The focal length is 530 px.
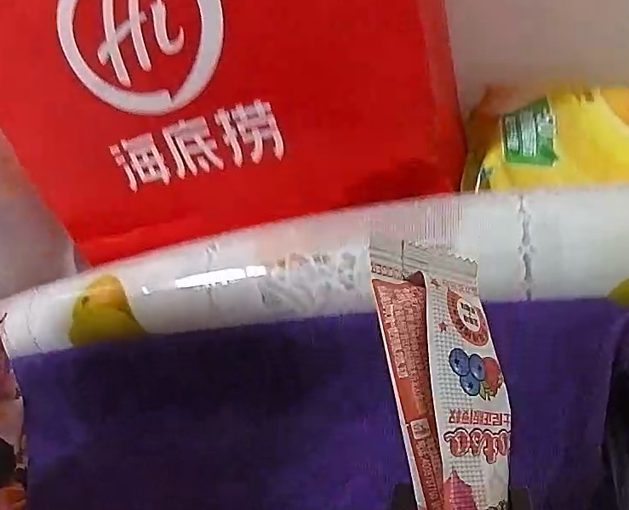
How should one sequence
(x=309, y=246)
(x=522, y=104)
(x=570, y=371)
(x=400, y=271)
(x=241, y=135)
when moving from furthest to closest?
1. (x=522, y=104)
2. (x=241, y=135)
3. (x=309, y=246)
4. (x=570, y=371)
5. (x=400, y=271)

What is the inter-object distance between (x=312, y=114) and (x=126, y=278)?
0.107 metres

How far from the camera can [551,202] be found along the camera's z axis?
17.2 cm

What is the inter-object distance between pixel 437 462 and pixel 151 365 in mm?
170

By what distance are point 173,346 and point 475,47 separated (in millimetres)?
239

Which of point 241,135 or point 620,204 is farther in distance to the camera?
point 241,135

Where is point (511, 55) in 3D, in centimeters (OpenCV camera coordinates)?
(11.1, -12.9, 29.4)

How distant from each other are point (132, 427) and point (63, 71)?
0.561 feet

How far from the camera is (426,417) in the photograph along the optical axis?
0.096m

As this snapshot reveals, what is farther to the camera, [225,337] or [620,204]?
[225,337]

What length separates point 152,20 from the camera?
196 millimetres

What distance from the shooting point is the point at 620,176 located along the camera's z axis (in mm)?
208

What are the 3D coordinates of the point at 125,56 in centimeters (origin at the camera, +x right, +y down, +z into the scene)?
(-8.7, -8.9, 21.0)

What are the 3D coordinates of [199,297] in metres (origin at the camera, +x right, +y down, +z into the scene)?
(-0.048, 0.016, 0.214)

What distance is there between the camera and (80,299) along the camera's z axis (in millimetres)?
238

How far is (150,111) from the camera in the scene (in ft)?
0.748

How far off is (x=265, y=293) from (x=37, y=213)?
0.675 ft

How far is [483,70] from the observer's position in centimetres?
30.4

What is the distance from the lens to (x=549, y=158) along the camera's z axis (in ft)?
0.732

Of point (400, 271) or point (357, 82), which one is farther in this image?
point (357, 82)

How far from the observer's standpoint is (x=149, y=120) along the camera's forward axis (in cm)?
23.2

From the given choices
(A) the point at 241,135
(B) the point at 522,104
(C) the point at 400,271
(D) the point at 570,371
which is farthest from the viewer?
(B) the point at 522,104

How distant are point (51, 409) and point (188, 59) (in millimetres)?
185
